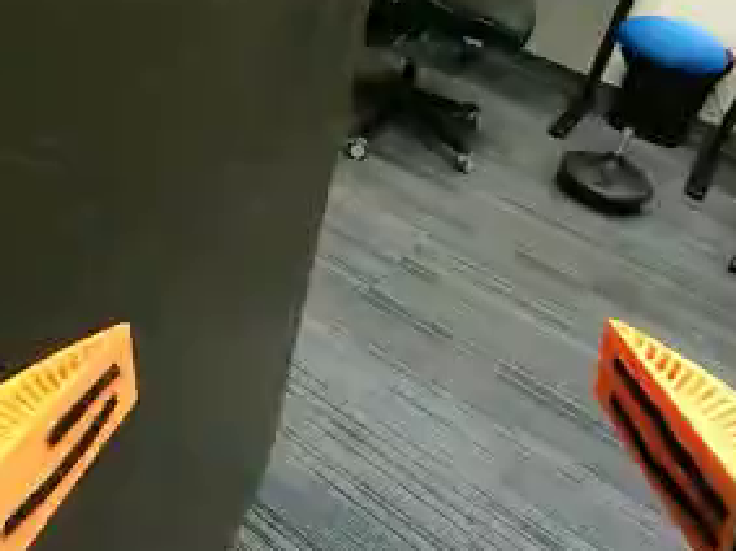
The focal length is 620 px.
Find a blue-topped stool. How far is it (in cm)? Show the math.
Location: (677, 61)
Edge pixels: (582, 202), (691, 22)
Size in pixels = √((691 − 582)² + (202 − 22)²) = 210 px
Actual size ≈ 62.2 cm
Depth = focal length × actual size ÷ size in pixels = 620 × 62.2 ÷ 210 = 183.6 cm
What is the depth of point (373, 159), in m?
2.030
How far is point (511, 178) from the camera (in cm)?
210.9
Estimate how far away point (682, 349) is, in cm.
154.5
